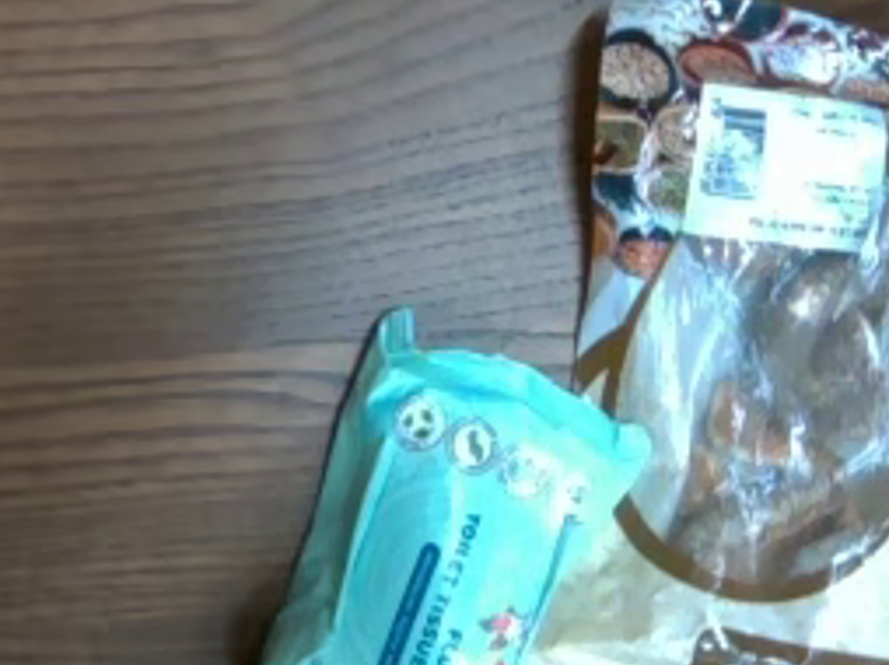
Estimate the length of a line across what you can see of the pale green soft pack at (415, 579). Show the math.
Physical size ≈ 6.3 cm
Edge pixels: (309, 535), (532, 628)
Apparent size = √((532 − 309)² + (628 − 535)²) = 242 px
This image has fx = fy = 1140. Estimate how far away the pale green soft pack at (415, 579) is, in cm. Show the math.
Distance from the camera = focal length × physical size / apparent size = 1140 × 6.3 / 242 = 29.7 cm
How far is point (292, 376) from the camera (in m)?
0.317
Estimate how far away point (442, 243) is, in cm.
32.1
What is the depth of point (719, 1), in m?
0.304
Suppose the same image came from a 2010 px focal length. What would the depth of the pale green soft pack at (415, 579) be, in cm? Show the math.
Distance from the camera = focal length × physical size / apparent size = 2010 × 6.3 / 242 = 52.3 cm
